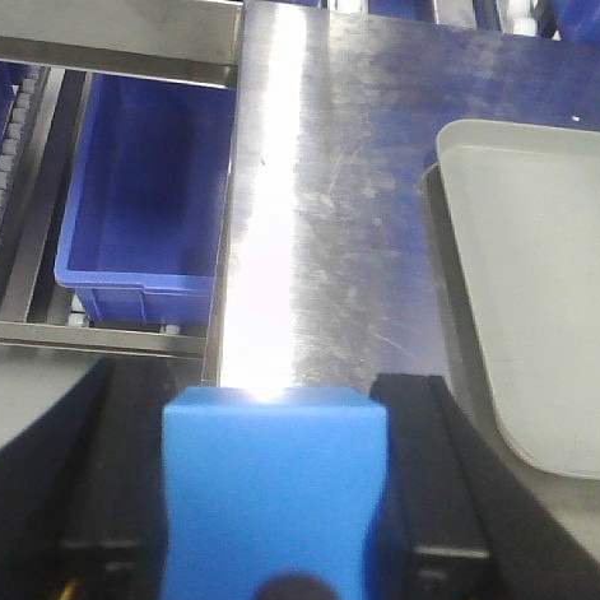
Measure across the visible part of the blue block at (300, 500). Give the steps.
Real size ≈ 2.9 cm
Opposite edges: (165, 499), (379, 501)
Size in pixels = √((379 − 165)² + (501 − 499)²) = 214 px
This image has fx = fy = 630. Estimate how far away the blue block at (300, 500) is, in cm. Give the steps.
Depth = focal length × real size ÷ size in pixels = 630 × 2.9 ÷ 214 = 8.5 cm
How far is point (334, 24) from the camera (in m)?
0.488
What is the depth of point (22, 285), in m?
1.020
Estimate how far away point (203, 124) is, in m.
1.231
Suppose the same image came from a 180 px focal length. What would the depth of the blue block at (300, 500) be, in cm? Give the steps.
Depth = focal length × real size ÷ size in pixels = 180 × 2.9 ÷ 214 = 2.4 cm
